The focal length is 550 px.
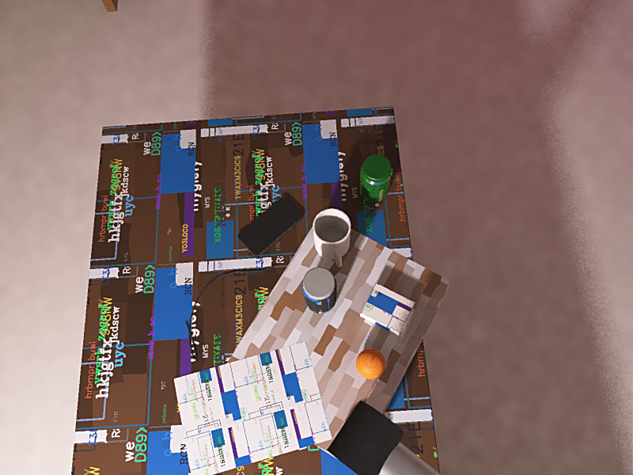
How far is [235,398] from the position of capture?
3.847ft

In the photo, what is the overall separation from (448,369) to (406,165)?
746 millimetres

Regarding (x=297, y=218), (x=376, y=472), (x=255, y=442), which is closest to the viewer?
(x=376, y=472)

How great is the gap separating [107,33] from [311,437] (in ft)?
6.331

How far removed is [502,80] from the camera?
215.5 centimetres

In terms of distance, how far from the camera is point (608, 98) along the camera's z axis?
210.9cm

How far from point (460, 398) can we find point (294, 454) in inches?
31.30

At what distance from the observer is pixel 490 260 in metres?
1.898

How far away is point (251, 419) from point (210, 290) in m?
0.299

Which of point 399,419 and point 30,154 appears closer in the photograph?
point 399,419

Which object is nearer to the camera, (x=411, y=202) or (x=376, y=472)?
(x=376, y=472)

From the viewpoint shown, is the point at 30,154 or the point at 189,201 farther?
the point at 30,154

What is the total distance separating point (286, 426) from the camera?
114.9 cm

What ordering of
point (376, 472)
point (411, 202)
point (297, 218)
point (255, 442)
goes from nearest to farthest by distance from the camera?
point (376, 472) < point (255, 442) < point (297, 218) < point (411, 202)

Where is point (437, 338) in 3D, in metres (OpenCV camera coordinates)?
(0.401, 0.333, 1.811)

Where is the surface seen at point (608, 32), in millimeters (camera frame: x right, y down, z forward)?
(1182, -830, 2218)

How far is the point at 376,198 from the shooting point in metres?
1.296

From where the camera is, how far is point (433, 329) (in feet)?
5.977

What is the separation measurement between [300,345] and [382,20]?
1.591 meters

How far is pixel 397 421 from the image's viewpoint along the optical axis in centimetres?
114.6

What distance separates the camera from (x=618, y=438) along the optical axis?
5.528 ft

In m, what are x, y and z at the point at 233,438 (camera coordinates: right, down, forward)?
(-0.172, 0.420, 1.144)
